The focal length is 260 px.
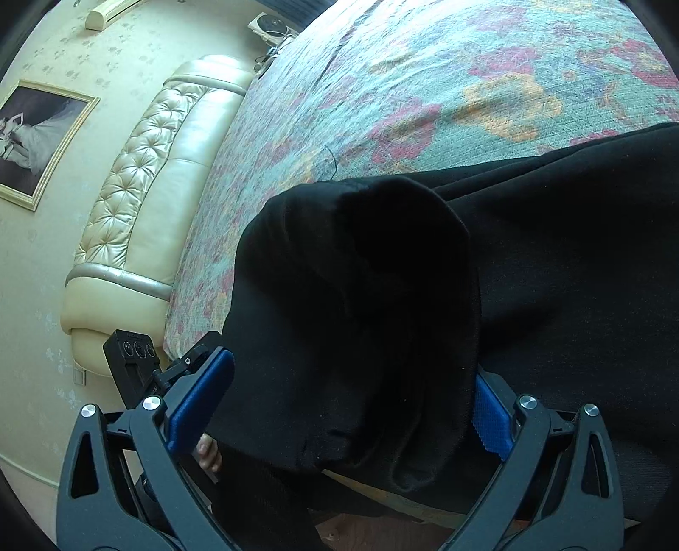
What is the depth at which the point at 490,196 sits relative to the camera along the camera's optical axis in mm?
100

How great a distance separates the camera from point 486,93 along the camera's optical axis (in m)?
0.14

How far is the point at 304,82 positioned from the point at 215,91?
120.3 cm

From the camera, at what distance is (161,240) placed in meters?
0.97

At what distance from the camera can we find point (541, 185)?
79mm

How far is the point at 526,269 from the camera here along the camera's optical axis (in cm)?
9.1

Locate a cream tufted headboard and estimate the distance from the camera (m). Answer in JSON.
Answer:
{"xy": [156, 191], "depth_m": 0.987}

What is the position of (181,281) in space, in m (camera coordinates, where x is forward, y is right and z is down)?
(0.880, -0.615, 0.027)

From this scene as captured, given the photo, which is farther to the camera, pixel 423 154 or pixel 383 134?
pixel 383 134

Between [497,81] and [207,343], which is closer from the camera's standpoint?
[497,81]

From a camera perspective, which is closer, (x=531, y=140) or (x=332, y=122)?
(x=531, y=140)

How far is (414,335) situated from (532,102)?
0.17 metres

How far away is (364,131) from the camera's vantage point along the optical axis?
0.787 ft

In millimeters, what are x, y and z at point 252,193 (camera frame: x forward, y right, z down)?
(482, -175, -161)

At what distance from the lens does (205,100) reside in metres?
1.16

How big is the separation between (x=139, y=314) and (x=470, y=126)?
3.997 feet

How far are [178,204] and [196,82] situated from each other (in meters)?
0.92

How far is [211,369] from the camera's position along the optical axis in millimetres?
90

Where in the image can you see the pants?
(360, 305)
